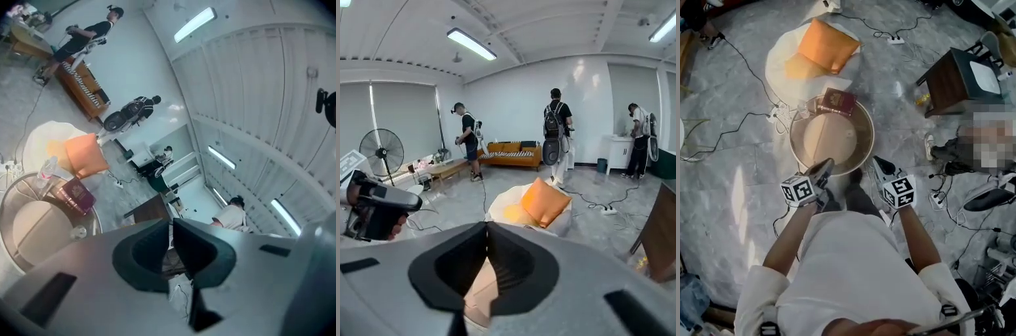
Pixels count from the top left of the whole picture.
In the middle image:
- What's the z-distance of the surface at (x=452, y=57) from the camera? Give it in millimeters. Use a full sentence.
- The surface at (x=452, y=57) appears at a camera distance of 2096 millimeters.
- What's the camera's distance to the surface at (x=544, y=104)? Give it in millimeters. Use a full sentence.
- Relative to the camera, the surface at (x=544, y=104) sits at a depth of 3004 millimeters.
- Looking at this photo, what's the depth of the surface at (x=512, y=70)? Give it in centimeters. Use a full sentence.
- The depth of the surface at (x=512, y=70) is 294.0 centimeters.
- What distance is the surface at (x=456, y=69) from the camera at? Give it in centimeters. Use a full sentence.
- The estimated depth of the surface at (x=456, y=69) from the camera is 274.8 centimeters.
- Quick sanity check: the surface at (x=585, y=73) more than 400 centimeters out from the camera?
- No
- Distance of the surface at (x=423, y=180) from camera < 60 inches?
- No
